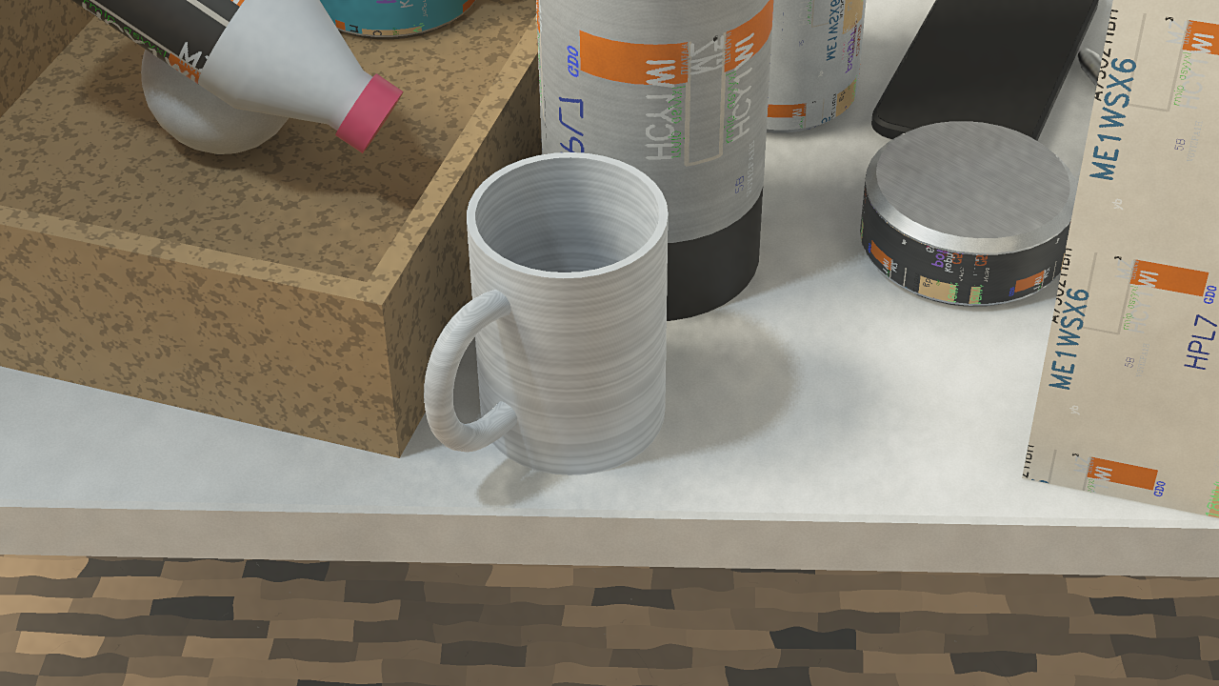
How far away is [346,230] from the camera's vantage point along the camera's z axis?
0.82 m

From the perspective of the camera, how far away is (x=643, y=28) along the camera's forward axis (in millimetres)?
687

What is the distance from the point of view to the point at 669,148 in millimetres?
722

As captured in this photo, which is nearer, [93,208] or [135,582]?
[93,208]

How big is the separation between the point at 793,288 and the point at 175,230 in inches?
10.14

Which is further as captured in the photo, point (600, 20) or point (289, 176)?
point (289, 176)

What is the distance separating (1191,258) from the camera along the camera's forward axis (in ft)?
2.06

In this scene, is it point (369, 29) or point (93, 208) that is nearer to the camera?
point (93, 208)

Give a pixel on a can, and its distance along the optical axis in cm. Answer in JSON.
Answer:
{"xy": [967, 213], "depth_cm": 77.1}

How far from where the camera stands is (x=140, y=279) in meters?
0.70

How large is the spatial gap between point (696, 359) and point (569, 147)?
0.10 m

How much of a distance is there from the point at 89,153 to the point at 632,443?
0.982ft

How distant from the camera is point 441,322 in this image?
2.424ft

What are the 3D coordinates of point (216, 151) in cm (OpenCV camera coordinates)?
(-16.7, -8.2, 83.8)

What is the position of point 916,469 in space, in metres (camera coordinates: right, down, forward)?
(0.112, 0.046, 0.718)

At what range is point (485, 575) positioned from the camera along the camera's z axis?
1821 millimetres

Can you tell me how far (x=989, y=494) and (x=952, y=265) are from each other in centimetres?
10.3

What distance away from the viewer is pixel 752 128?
74.0 cm
